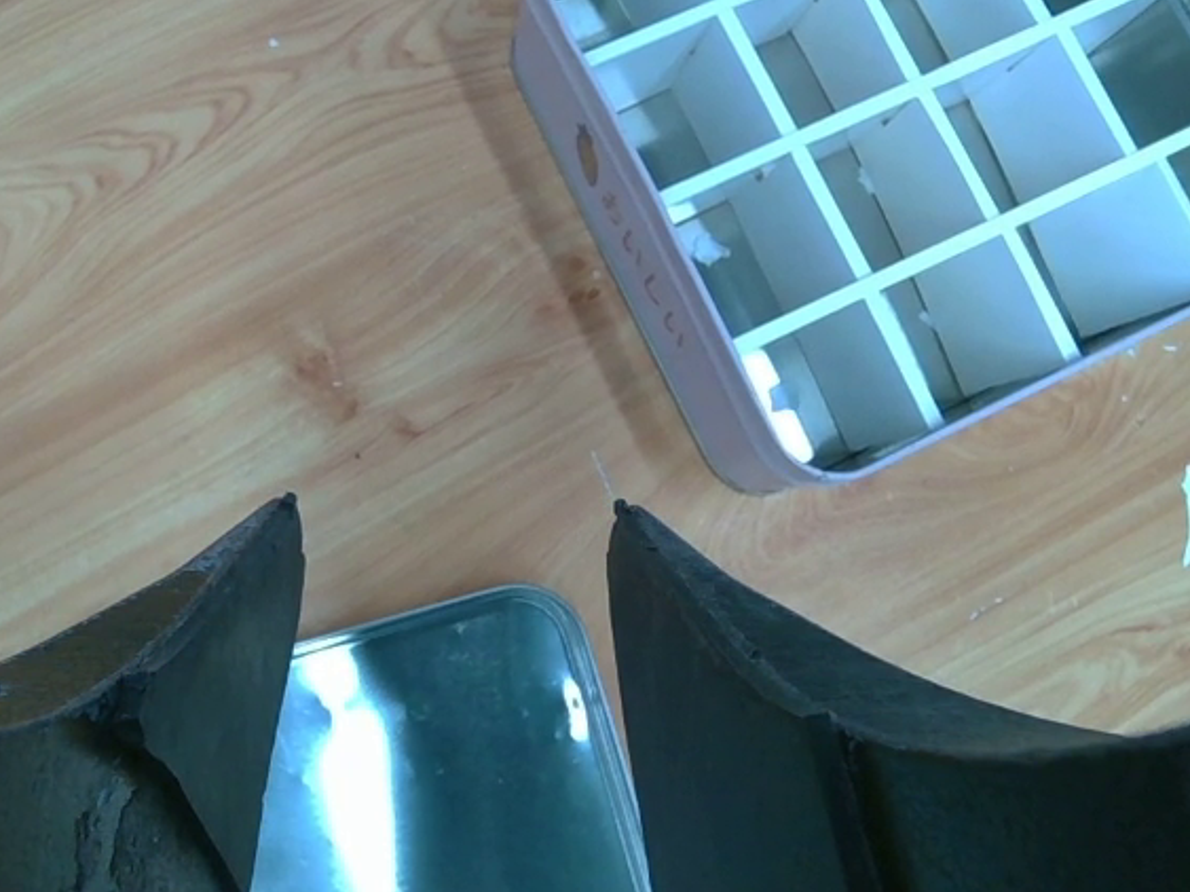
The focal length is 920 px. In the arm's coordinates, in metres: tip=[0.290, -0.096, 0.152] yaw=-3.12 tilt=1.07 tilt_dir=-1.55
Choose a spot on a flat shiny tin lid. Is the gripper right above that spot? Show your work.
Flat shiny tin lid: pixel (438, 766)
Spot straight below the gripper: (450, 549)
Offset right in the picture ≈ -0.002 m
Offset up in the picture ≈ -0.065 m
Picture right, in the arm's axes = (cos(yaw), sin(yaw)) = (cos(-3.12), sin(-3.12)) = (-1.000, -0.022)
Picture up, in the arm's axes = (-sin(yaw), cos(yaw)) = (0.022, -1.000)
Move = offset right * picture right + offset up * picture up = -0.002 * (-1.000, -0.022) + (-0.065) * (0.022, -1.000) = (0.001, 0.065) m
New position = tip + move = (0.290, -0.096) + (0.001, 0.065) = (0.291, -0.031) m
Length of the move = sqrt(0.001^2 + 0.065^2) = 0.065 m
Lined up (within 0.02 m)? 0.065 >= 0.02, so no
